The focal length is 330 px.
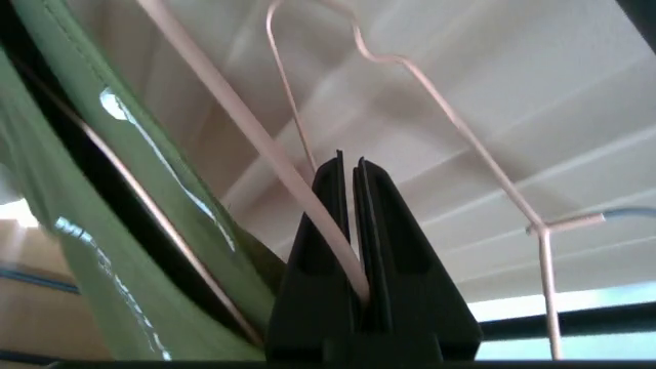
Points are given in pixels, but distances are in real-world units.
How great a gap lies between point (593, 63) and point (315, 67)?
298 mm

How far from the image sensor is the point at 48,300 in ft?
2.489

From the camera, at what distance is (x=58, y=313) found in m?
0.762

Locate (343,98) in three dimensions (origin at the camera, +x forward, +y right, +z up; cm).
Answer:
(42.9, 2.4, 11.1)

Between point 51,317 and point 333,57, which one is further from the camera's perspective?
point 51,317

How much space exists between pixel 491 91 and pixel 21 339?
1.022 metres

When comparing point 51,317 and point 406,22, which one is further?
point 51,317

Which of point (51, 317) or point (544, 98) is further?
point (51, 317)

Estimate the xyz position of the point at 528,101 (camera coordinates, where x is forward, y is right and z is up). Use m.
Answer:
(0.397, 0.246, 0.100)

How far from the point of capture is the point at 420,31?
12.89 inches

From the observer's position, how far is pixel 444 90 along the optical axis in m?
0.395

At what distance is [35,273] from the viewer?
757 millimetres

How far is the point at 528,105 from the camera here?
1.312 feet

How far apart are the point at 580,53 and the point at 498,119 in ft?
0.370

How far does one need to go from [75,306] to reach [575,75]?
106.3cm

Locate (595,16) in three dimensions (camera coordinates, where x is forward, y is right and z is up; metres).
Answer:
(0.299, 0.247, 0.154)

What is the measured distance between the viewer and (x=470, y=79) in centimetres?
37.5

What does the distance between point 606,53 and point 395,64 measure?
21.0 cm

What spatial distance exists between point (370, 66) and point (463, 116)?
0.146 metres

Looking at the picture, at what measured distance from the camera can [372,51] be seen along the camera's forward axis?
0.360m

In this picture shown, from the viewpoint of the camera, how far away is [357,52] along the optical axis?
1.200 ft
